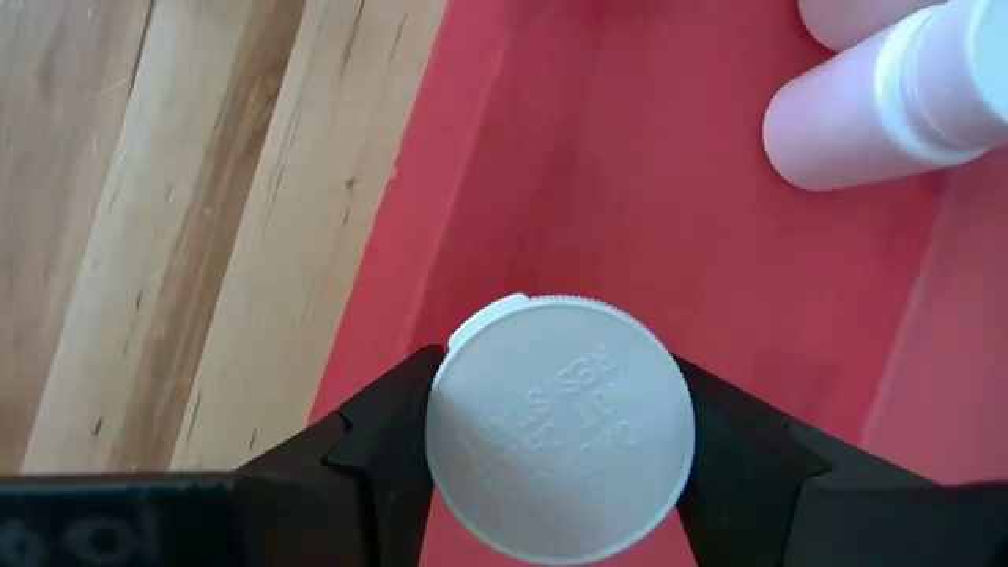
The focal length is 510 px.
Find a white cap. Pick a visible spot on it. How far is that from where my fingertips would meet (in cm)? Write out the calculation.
Where the fingertips would meet: pixel (555, 377), depth ≈ 11.0 cm
White cap: pixel (561, 408), depth ≈ 8.3 cm
Ahead = object depth − fingertip depth = 8.3 − 11.0 = -2.7 cm
Right of the fingertips ≈ -0.1 cm
Down from the fingertips ≈ 0.1 cm
Total distance = √(ahead² + right² + down²) = √((-2.7)² + (-0.1)² + 0.1²) = 2.7 cm
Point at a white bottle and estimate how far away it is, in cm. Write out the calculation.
Pixel: (893, 112)
Opposite edges: (877, 35), (908, 173)
Size in the image = √((908 − 877)² + (173 − 35)²) = 141 px
Physical size ≈ 3.6 cm
Distance = focal length × physical size ÷ size in the image = 510 × 3.6 ÷ 141 = 13.0 cm
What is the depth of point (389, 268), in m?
0.171
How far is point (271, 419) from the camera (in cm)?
17.1
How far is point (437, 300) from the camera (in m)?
0.173
